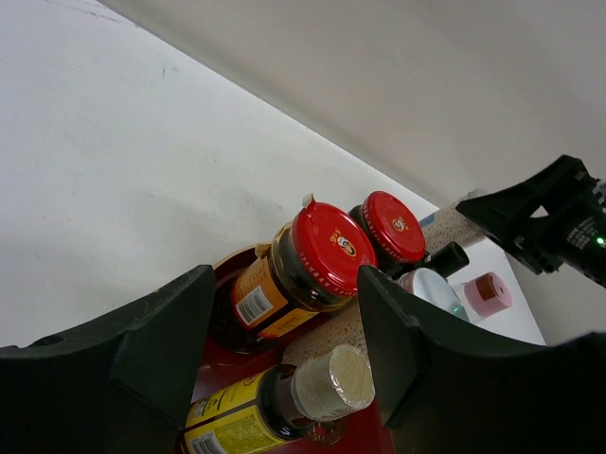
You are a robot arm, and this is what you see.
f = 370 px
[request] Estimate how far from the lens the surface at [275, 80] is. I need it in centimeters. Tell me briefly.
[reply] It's 56.9 cm away.
[request] Where along the depth axis is the slim yellow-labelled bottle @ [276, 408], counting from the camera? I need it in centimeters. Tell me briefly.
[reply] The depth is 17.9 cm.
[request] Which is nearer to us in this shot, the surface at [484, 113] or the surface at [145, 188]? Tell me briefly.
[reply] The surface at [145, 188] is the nearer one.
[request] How far is the surface at [145, 188] to the slim yellow-labelled bottle @ [276, 408]? I need it in centimeters. Tell me briefly.
[reply] Looks like 24.1 cm.
[request] Depth of the surface at [238, 253] from the viewer? I need it in centimeters. Tell me briefly.
[reply] Roughly 33.2 cm from the viewpoint.
[request] I want the one farther from the camera, the surface at [26, 143] or the surface at [171, 186]. Tell me briefly.
[reply] The surface at [171, 186] is the farther one.
